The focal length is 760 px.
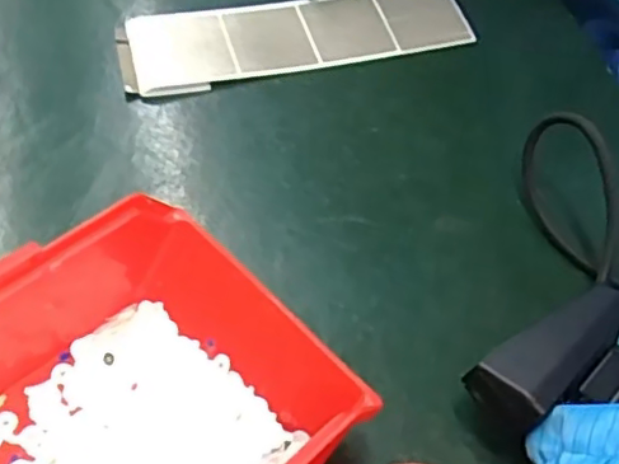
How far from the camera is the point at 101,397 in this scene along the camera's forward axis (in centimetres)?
29.7

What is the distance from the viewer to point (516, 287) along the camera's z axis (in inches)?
13.66

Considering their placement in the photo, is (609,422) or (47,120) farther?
(47,120)

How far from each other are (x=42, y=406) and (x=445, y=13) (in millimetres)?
308

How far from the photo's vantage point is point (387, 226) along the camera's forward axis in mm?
364

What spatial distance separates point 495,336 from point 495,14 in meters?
0.209

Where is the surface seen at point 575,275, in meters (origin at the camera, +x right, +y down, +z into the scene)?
(0.122, 0.020, 0.350)

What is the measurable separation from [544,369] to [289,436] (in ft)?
0.322

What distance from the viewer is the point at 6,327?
0.309 meters

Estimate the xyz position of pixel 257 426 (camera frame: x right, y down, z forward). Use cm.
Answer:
(-2.0, 7.5, 29.2)

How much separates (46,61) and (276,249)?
16.8 centimetres

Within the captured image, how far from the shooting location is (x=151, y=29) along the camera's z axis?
1.366 feet

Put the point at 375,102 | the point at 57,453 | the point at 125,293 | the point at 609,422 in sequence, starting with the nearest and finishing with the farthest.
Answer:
the point at 609,422, the point at 57,453, the point at 125,293, the point at 375,102

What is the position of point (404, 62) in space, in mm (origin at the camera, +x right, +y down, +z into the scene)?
(53, -95, 427)

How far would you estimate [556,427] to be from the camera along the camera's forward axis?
265mm

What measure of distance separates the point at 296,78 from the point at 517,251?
151 millimetres

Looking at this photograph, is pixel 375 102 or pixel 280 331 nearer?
pixel 280 331

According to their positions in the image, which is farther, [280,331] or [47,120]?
[47,120]

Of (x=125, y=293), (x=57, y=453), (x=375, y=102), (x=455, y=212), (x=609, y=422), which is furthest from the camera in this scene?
(x=375, y=102)

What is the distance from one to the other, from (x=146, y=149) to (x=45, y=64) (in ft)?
0.266

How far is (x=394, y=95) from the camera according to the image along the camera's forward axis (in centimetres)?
41.4

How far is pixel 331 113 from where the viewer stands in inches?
15.87

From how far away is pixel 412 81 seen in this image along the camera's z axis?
0.421 metres
